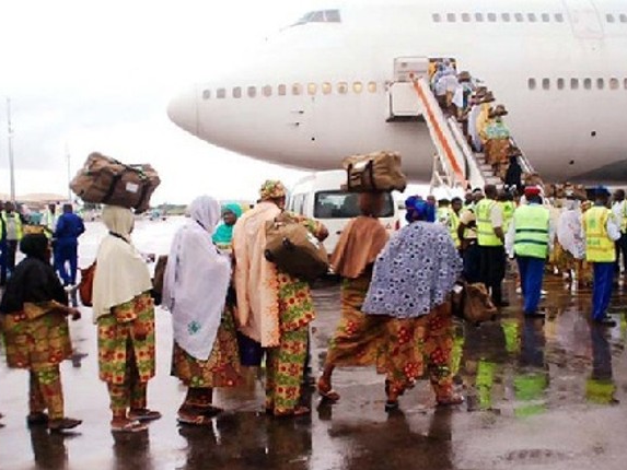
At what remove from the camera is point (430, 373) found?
6257 millimetres

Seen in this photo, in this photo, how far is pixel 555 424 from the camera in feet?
18.2

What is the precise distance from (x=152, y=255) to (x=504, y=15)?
14653 mm

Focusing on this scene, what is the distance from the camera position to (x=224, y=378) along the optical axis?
5.94 m

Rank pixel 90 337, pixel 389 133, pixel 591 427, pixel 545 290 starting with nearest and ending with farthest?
pixel 591 427, pixel 90 337, pixel 545 290, pixel 389 133

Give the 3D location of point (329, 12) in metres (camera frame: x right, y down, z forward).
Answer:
(0.35, -4.78, 18.74)

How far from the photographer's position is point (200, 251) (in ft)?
18.9

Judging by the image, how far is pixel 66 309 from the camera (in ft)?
18.7

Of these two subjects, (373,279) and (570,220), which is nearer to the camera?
(373,279)

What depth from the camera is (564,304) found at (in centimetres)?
1135

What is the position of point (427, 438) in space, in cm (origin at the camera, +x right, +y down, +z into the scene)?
(70, 125, 537)

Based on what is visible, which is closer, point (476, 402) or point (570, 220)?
point (476, 402)

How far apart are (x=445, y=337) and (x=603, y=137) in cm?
1442

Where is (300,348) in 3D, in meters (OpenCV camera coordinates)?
(-0.09, 0.77, 5.94)

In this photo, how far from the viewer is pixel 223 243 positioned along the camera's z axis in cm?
941

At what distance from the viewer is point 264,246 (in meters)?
5.89

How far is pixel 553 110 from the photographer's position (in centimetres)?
1877

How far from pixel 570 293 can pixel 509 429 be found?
7.52 m

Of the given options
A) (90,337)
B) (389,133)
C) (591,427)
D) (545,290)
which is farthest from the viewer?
(389,133)

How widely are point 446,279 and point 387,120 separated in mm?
12342

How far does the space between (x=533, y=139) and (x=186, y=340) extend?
1466 centimetres

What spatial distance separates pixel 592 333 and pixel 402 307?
3.72 m

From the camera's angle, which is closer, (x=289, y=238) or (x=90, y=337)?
(x=289, y=238)
